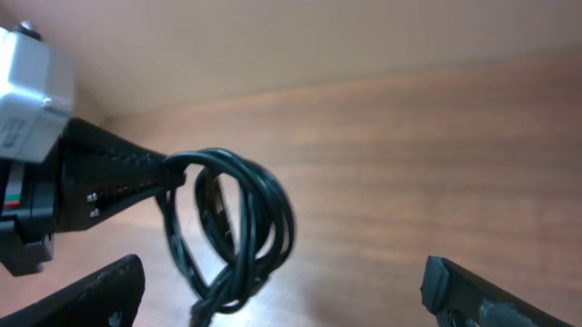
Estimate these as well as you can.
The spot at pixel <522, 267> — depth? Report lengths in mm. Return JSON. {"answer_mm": 291}
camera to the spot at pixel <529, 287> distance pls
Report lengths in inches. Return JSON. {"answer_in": 11.0}
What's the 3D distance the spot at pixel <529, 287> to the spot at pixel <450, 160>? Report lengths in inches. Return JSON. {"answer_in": 6.9}
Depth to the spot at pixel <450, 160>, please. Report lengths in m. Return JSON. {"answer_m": 0.404}
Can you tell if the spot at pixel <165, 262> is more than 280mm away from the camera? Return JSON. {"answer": true}
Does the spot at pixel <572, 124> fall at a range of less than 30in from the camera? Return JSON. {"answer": true}
